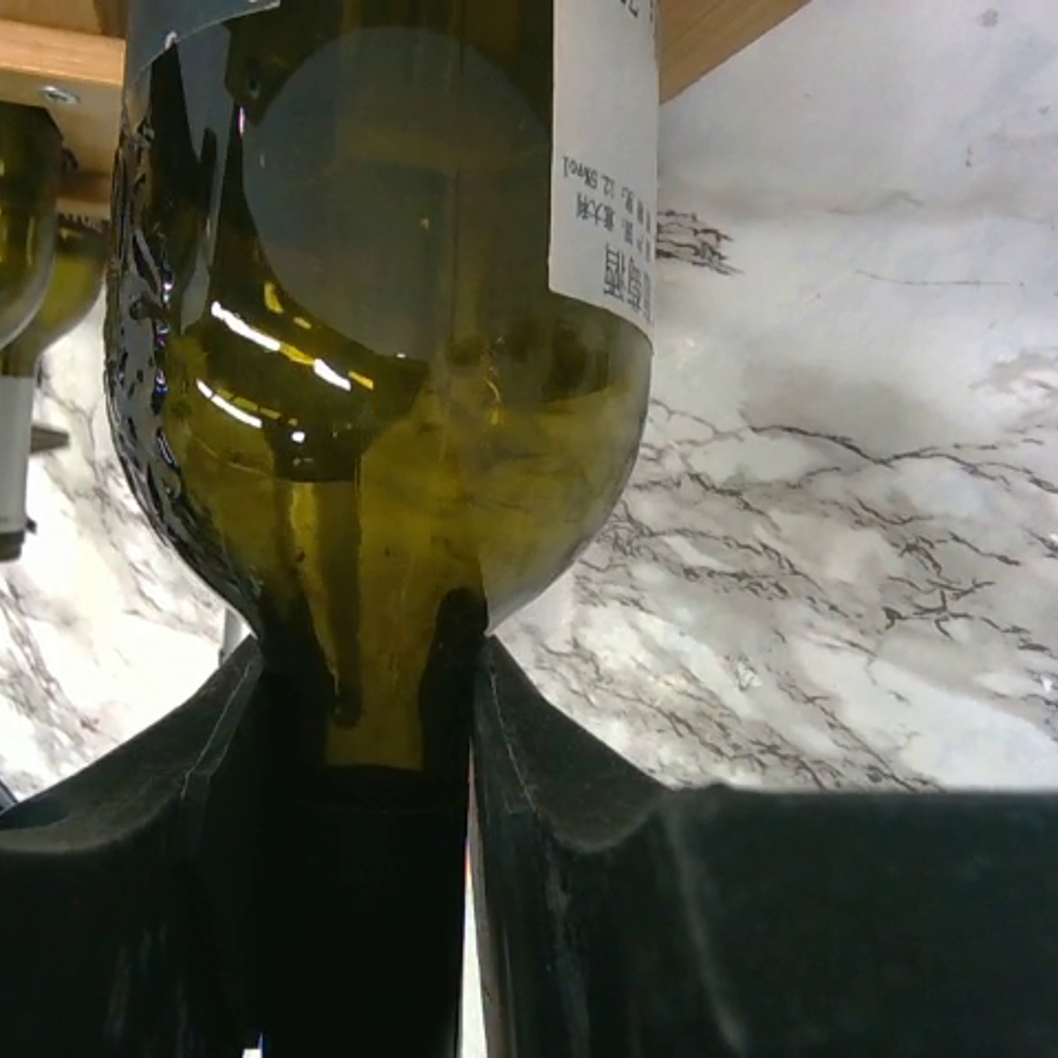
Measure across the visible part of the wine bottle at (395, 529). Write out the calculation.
Real span ≈ 5.8 cm
Endpoints: (157, 529), (598, 529)
Span in pixels = 598 - 157 = 441 px
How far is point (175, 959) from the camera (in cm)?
7.3
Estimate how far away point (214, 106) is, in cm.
9.6
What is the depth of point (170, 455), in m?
0.104
